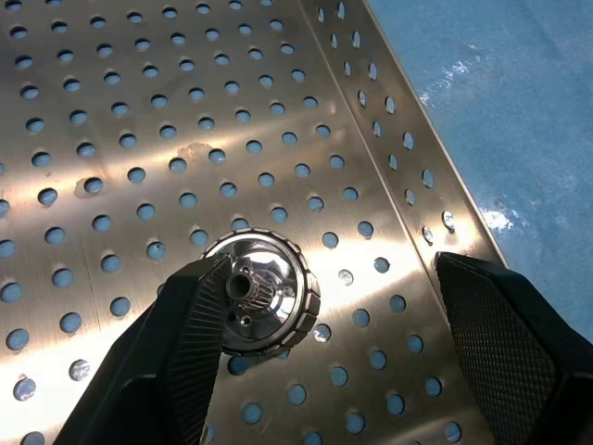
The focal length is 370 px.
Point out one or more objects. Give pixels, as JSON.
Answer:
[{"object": "metal roller", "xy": [264, 293]}]

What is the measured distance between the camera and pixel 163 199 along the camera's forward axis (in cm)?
15.0

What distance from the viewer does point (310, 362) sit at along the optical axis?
0.442 feet

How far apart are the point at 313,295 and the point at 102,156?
0.349ft

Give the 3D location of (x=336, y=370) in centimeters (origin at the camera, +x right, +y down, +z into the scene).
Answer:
(1.7, 5.4, 13.5)

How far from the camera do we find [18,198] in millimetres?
145

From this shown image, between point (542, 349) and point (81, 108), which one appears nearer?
point (542, 349)

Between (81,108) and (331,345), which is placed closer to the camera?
(331,345)

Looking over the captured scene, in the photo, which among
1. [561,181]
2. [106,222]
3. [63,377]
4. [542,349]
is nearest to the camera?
[542,349]

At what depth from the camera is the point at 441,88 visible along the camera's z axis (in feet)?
0.61

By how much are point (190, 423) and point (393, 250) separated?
0.357 feet

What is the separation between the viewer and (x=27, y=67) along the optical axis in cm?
16.7

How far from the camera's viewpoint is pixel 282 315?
118 mm

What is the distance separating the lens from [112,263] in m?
0.14

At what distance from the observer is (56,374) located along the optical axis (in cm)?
12.5

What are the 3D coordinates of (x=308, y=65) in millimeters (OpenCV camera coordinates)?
(9, -79, 182)

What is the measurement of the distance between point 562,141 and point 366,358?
15.3 centimetres
